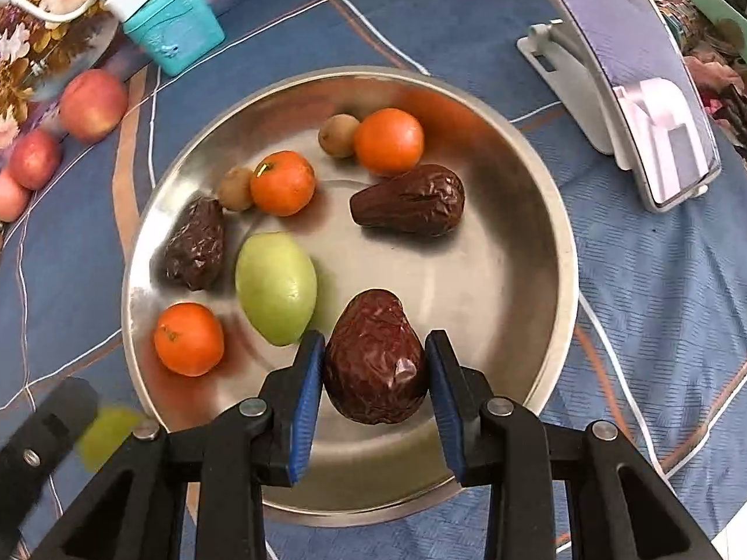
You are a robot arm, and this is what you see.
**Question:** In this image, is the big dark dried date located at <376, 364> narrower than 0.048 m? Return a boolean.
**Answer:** true

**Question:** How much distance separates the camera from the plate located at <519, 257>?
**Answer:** Maybe 15.5 cm.

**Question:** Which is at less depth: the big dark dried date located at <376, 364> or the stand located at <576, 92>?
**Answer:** The big dark dried date.

